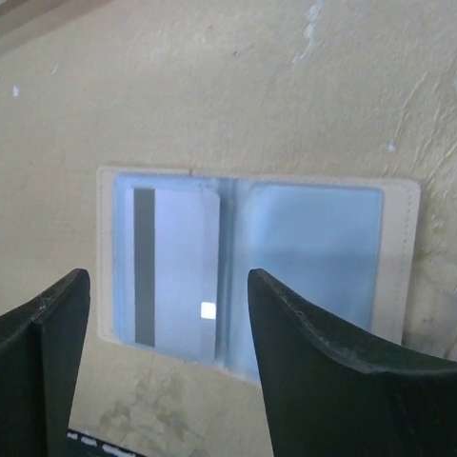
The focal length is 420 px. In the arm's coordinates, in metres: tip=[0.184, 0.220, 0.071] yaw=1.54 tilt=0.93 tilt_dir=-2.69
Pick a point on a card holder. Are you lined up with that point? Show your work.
Card holder: pixel (318, 239)
Spot straight below the gripper: (232, 255)
Gap right in the image: about 0.039 m
Gap up in the image: about 0.010 m
Image right, in the arm's axes = (cos(yaw), sin(yaw)) = (cos(1.54), sin(1.54)) = (0.031, 1.000)
Image up, in the arm's axes = (-sin(yaw), cos(yaw)) = (-1.000, 0.031)
Move = gap right * image right + gap up * image up = 0.039 * (0.031, 1.000) + 0.010 * (-1.000, 0.031) = (-0.009, 0.039) m
New position = tip + move = (0.184, 0.220) + (-0.009, 0.039) = (0.175, 0.259) m
Length of the move = sqrt((-0.009)^2 + 0.039^2) = 0.040 m
Lined up (within 0.02 m)? 0.040 >= 0.02, so no
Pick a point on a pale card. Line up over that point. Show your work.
Pale card: pixel (181, 248)
Spot straight below the gripper: (232, 255)
Gap right in the image: about -0.027 m
Gap up in the image: about 0.002 m
Image right, in the arm's axes = (cos(yaw), sin(yaw)) = (cos(1.54), sin(1.54)) = (0.031, 1.000)
Image up, in the arm's axes = (-sin(yaw), cos(yaw)) = (-1.000, 0.031)
Move = gap right * image right + gap up * image up = -0.027 * (0.031, 1.000) + 0.002 * (-1.000, 0.031) = (-0.003, -0.027) m
New position = tip + move = (0.184, 0.220) + (-0.003, -0.027) = (0.181, 0.193) m
Length of the move = sqrt((-0.003)^2 + (-0.027)^2) = 0.027 m
Lined up before moving (within 0.02 m)? 0.027 >= 0.02, so no
